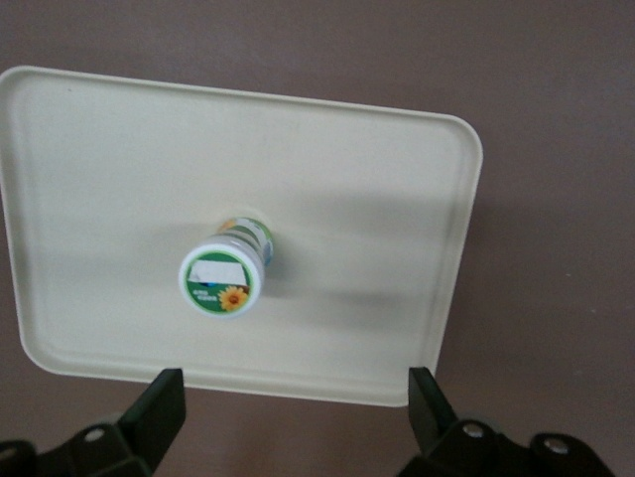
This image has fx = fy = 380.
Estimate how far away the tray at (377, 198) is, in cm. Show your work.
Real size ≈ 27.2 cm
Edge pixels: (209, 388), (244, 92)
Size in pixels = √((244 − 209)² + (388 − 92)²) = 298 px
Depth = focal length × real size / size in pixels = 380 × 27.2 / 298 = 34.7 cm
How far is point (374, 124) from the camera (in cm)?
30.3
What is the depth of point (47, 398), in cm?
37.7
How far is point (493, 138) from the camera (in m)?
0.31
